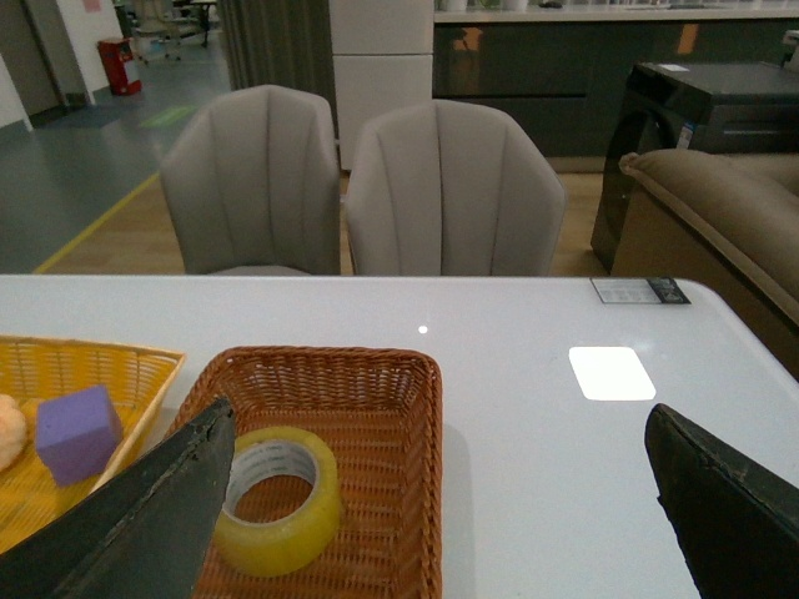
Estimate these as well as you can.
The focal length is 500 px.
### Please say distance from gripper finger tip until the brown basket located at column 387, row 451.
40.8 cm

